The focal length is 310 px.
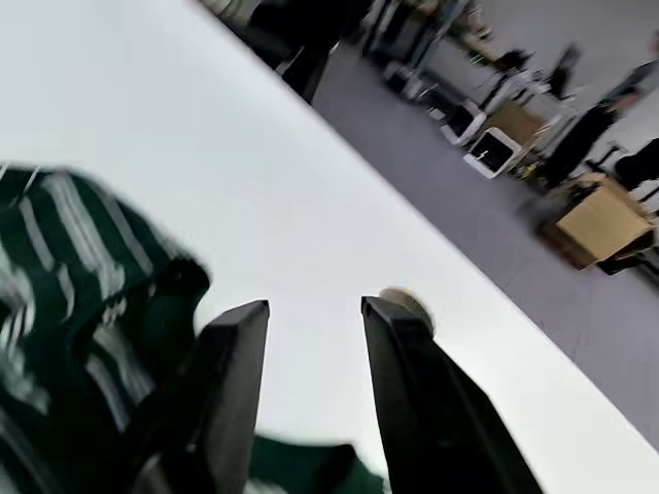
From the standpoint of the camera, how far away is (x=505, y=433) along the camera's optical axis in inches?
2.26

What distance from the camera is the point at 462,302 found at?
0.315m

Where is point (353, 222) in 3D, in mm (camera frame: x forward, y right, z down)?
(318, 28, -49)

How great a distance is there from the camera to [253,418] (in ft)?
0.270

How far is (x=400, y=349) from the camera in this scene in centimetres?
7.0

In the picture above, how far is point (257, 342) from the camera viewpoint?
8.9 cm

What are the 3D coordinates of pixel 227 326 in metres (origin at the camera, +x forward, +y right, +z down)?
(0.074, -0.024, 0.013)

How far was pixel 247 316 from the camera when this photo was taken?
0.269 feet

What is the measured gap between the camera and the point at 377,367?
8.7cm

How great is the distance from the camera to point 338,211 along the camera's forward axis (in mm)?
318

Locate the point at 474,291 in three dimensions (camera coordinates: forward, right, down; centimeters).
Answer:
(33.1, 15.7, 2.2)

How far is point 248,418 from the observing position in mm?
78

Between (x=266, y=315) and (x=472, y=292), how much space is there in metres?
0.290
